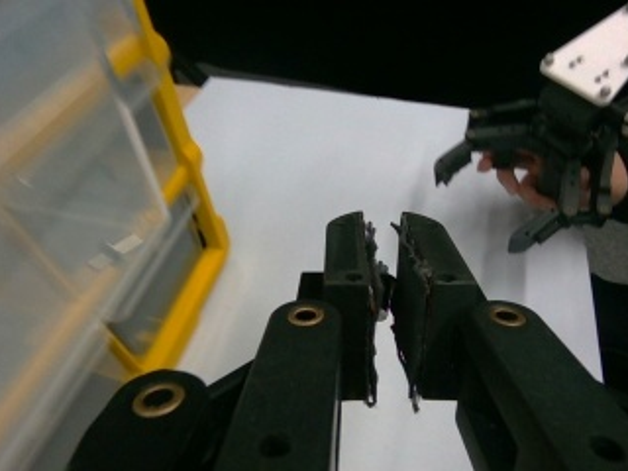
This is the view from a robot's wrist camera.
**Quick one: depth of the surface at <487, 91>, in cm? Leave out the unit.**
131.2

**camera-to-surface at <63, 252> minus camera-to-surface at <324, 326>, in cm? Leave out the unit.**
16.0

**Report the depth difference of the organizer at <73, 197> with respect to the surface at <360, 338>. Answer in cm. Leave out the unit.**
14.9

